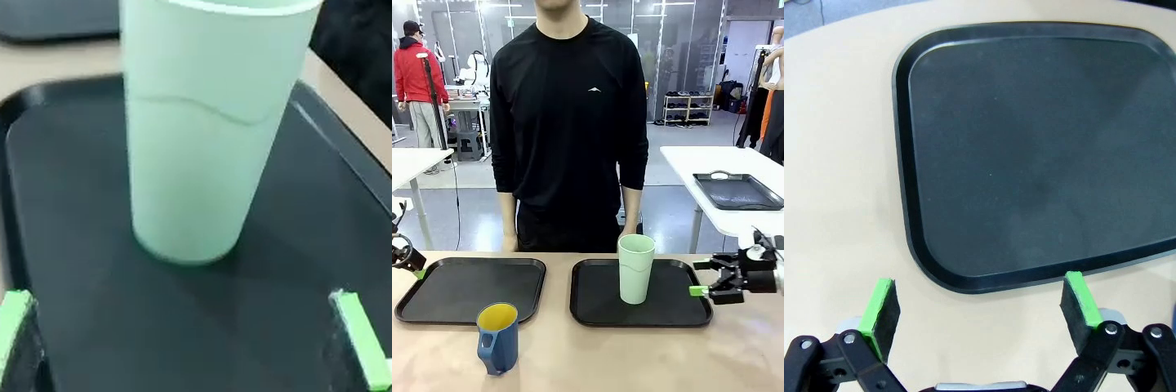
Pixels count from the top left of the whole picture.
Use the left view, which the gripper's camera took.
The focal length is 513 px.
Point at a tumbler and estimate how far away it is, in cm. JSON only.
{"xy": [215, 97], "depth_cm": 21.3}
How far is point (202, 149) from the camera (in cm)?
23.5
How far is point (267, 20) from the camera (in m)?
0.186
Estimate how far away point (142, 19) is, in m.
0.199
